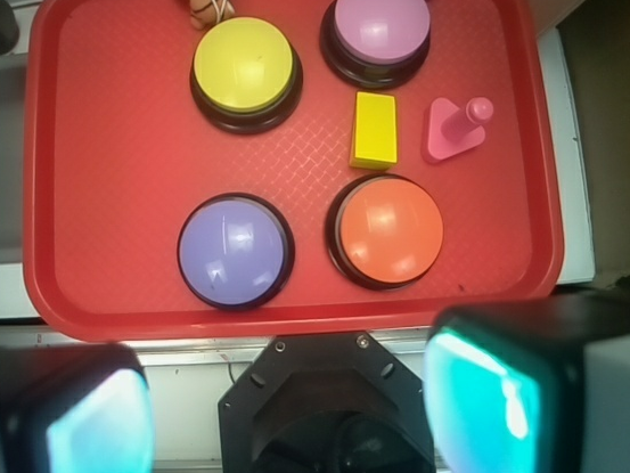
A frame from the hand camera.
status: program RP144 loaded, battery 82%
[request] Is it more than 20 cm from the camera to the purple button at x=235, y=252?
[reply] Yes
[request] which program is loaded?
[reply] RP144
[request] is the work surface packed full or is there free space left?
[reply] There's still plenty of free space on it.
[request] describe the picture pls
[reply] A gripper camera looks down at a red tray holding four coloured dome buttons, a yellow block, a pink pegged piece and part of a wooden item at the top edge.
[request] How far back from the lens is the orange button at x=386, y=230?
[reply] 25.4 cm
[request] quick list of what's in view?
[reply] Four round buttons, a yellow block, a pink triangular piece with a peg, part of a wooden item, a red tray and the gripper.
